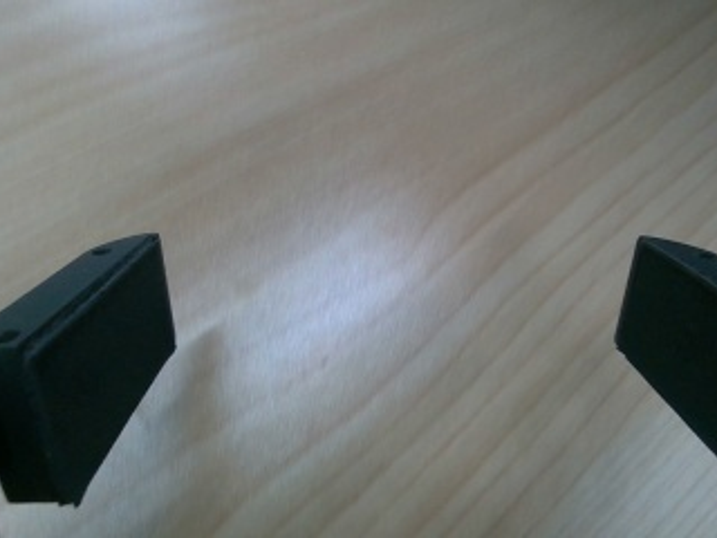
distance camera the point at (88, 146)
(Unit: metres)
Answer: 0.136 metres.
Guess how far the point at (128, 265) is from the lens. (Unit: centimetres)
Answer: 8.0 centimetres.
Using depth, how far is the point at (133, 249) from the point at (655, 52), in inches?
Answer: 7.3 inches.
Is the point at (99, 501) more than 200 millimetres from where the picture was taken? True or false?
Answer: False.
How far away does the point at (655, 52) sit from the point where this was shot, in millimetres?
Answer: 170 millimetres.
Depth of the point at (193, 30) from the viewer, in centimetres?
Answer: 15.6 centimetres.
